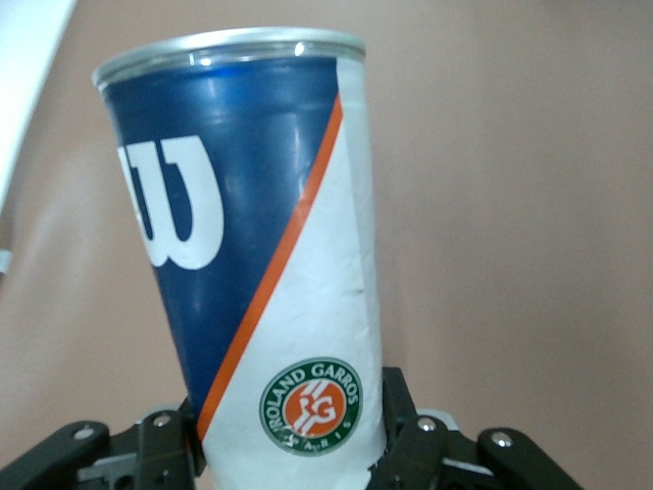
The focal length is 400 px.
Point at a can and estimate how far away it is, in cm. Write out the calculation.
Location: (266, 277)
Edge pixels: (153, 267), (374, 254)
Apparent size = √((374 − 153)² + (267 − 254)²) = 221 px
Actual size ≈ 6.2 cm
Depth = focal length × actual size ÷ apparent size = 400 × 6.2 ÷ 221 = 11.2 cm
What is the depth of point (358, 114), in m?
0.106
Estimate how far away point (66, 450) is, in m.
0.098
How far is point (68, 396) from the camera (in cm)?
31.7
